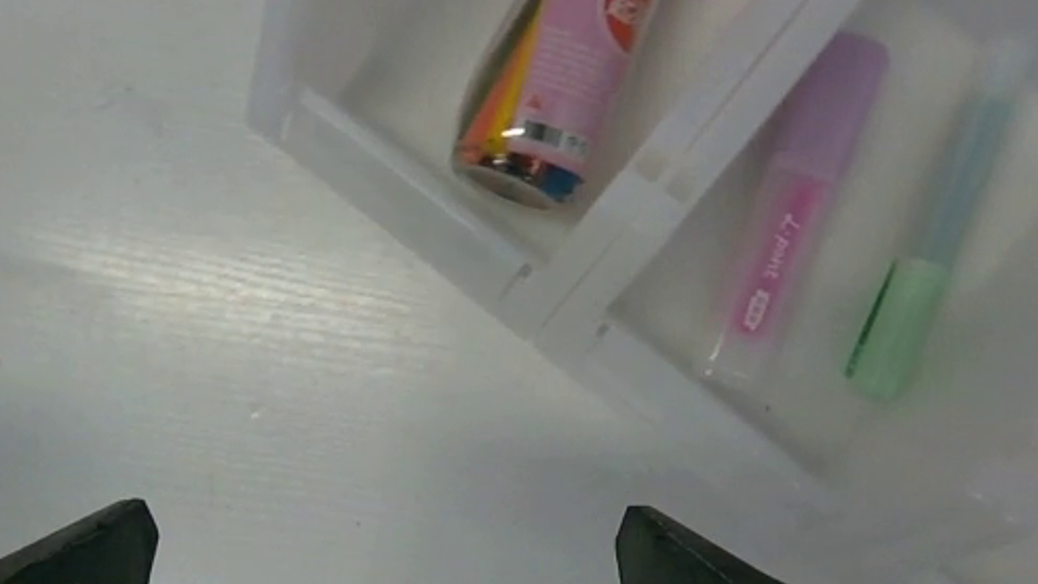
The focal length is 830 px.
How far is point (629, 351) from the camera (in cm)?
25.5
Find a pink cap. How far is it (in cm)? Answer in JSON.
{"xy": [828, 108], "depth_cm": 26.2}
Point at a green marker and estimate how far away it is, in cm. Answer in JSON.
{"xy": [893, 340], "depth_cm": 26.9}
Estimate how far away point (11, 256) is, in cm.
32.1
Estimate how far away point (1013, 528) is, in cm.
21.5
